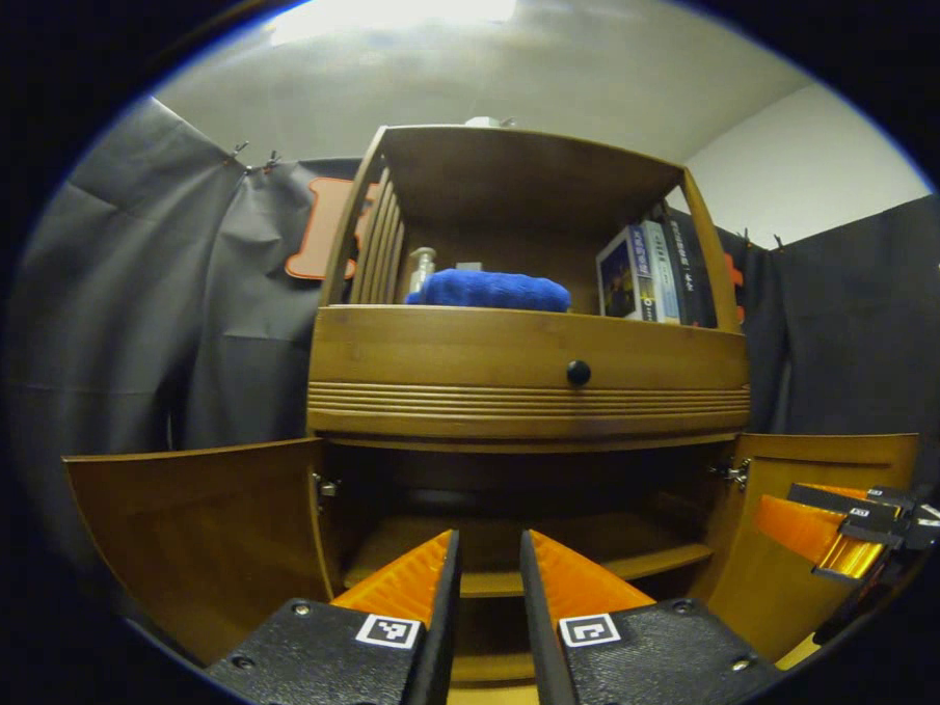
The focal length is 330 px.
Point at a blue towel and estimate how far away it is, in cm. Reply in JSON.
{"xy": [453, 287], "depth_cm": 36.1}
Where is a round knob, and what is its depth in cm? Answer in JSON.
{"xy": [578, 370], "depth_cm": 31.3}
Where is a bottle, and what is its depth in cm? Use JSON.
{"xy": [425, 252], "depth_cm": 56.7}
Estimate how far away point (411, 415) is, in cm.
30.4
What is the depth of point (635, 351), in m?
0.330
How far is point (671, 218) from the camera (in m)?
0.502
